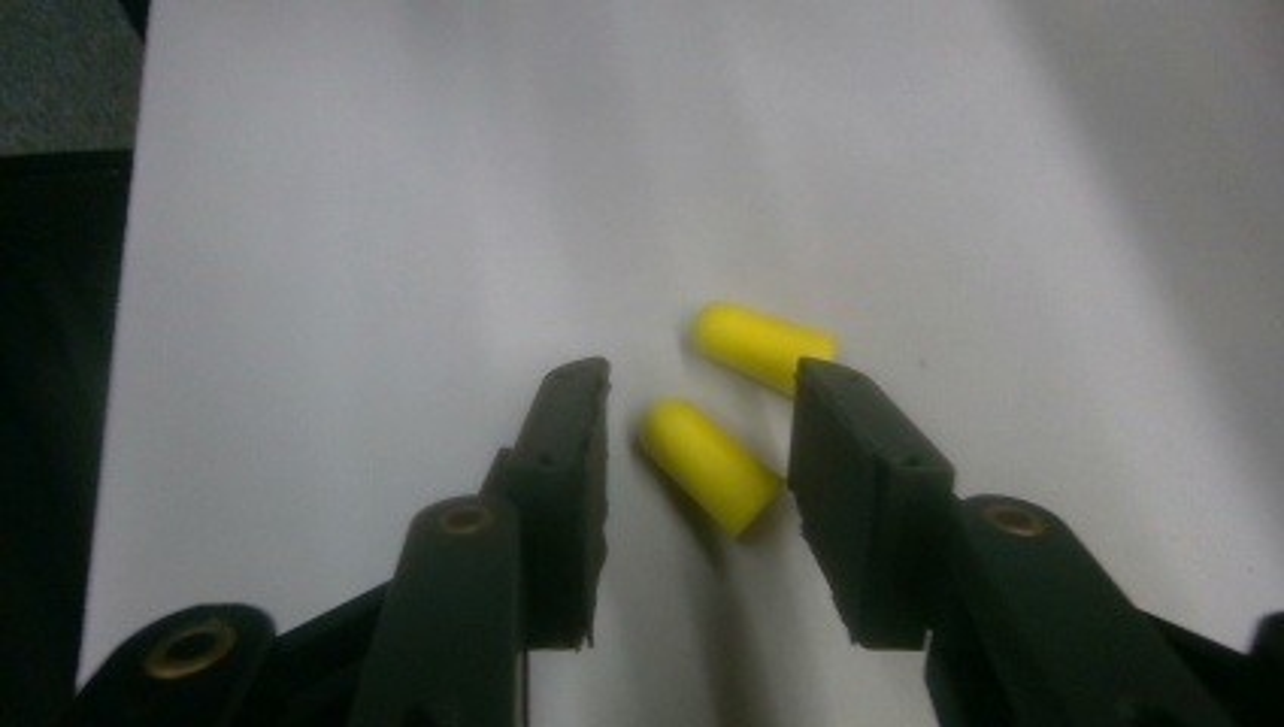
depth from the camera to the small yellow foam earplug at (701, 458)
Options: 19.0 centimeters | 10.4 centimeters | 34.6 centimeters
10.4 centimeters
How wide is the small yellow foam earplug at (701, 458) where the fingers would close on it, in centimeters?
1.0 centimeters
